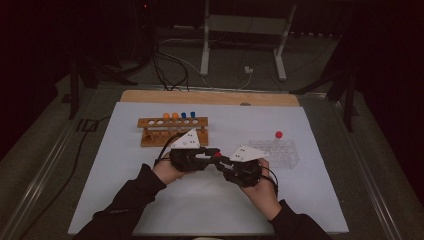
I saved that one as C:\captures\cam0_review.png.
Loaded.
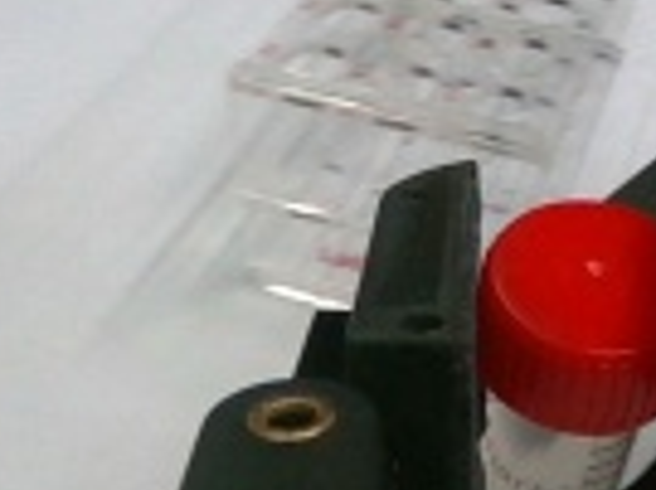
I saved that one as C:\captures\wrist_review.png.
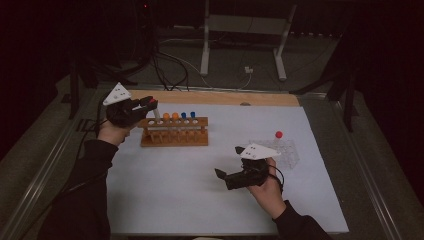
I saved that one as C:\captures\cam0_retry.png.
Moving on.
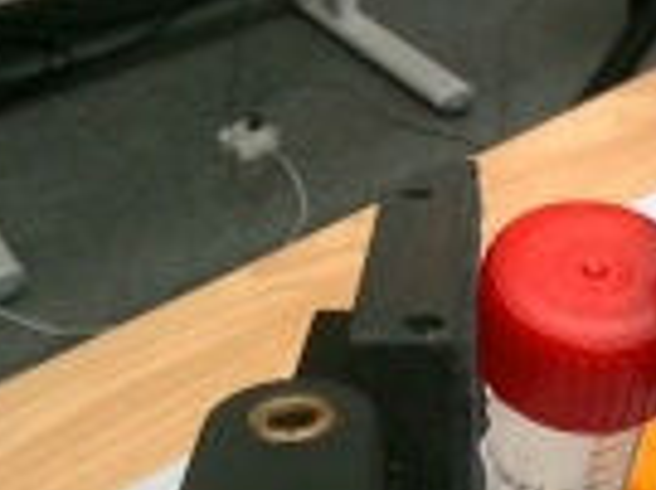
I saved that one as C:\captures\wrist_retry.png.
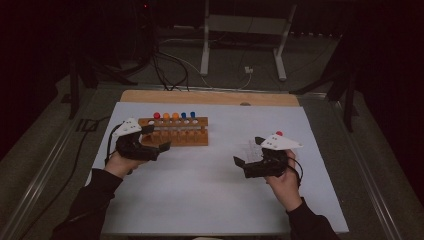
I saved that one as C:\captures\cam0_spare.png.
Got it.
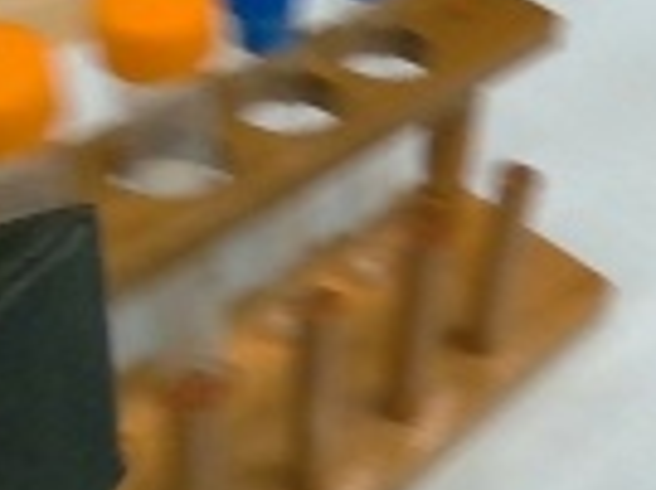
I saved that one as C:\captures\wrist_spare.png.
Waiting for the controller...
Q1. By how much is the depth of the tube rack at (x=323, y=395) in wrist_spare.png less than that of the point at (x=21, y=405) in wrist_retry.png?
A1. 21.3 cm

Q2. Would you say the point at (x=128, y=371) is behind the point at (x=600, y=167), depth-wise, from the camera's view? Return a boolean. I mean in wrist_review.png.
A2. False

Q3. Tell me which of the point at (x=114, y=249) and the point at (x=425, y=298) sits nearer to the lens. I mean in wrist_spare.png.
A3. The point at (x=114, y=249)

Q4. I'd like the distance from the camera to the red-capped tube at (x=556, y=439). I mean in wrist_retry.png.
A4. 9.1 cm

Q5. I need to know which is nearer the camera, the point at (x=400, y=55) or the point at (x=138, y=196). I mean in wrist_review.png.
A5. The point at (x=400, y=55)

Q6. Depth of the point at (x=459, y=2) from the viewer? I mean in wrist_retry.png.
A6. 202.2 cm

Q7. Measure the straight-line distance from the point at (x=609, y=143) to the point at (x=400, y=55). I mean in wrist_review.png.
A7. 11.2 cm

